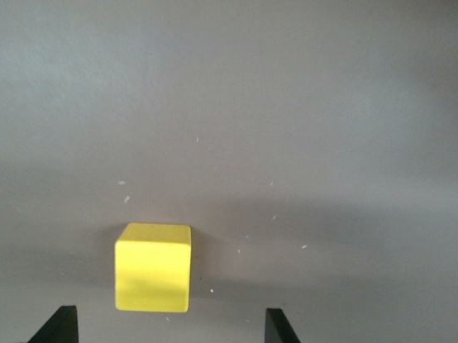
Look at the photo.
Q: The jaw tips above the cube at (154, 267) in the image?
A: No.
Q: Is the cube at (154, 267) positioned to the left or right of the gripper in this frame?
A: Left.
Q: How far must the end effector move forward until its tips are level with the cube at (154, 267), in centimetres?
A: Roughly 4 centimetres.
